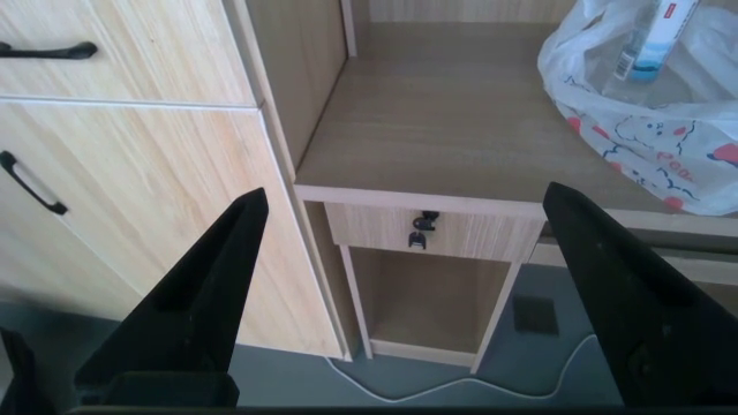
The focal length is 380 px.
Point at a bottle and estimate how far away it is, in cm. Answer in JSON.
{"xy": [662, 19], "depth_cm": 43.5}
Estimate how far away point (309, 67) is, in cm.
49.4
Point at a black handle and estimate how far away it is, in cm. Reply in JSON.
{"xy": [58, 208], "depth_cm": 57.8}
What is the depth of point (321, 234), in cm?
58.6
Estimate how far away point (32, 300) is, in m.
0.99
